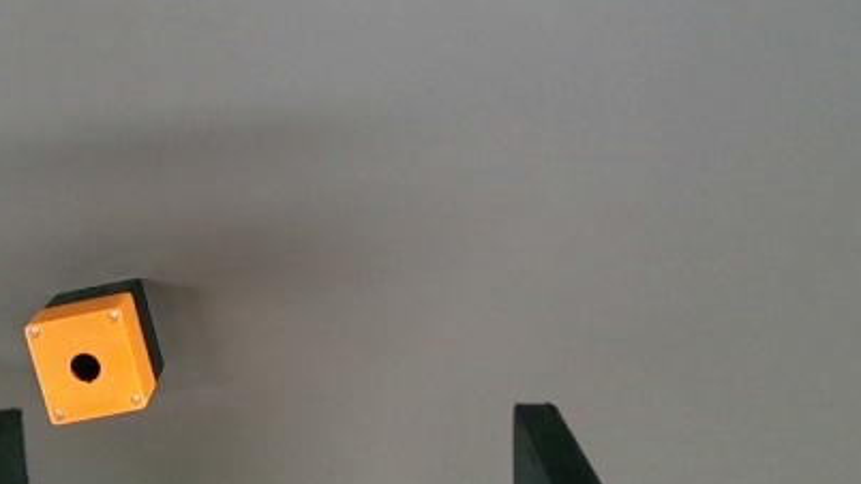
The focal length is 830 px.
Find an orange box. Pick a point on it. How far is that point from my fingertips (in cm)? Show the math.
Where the fingertips would meet: at (269, 420), depth ~ 16.4 cm
Orange box: at (93, 339), depth ~ 58.7 cm
Ahead = object depth - fingertip depth = 58.7 - 16.4 = 42.3 cm
Right of the fingertips ~ -15.3 cm
Down from the fingertips ~ 9.7 cm
Straight-line distance = sqrt(ahead**2 + right**2 + down**2) = sqrt(42.3**2 + (-15.3)**2 + 9.7**2) = 46.0 cm
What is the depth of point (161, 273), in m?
0.643
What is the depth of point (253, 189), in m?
0.631
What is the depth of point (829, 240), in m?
0.623
